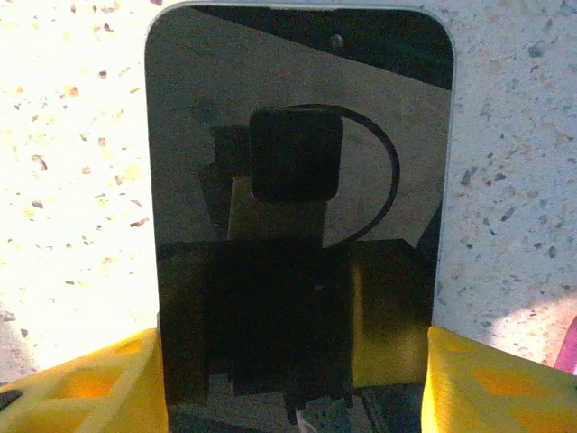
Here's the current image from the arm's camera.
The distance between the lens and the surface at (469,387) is 0.068 meters.
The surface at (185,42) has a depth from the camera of 0.086 meters.
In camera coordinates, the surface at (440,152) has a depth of 0.094 meters.
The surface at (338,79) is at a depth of 0.090 meters.
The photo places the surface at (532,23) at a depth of 0.091 meters.
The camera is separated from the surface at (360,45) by 0.089 meters.
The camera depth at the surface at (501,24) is 0.090 meters.
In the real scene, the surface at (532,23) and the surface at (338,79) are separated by 0.053 meters, point to point.
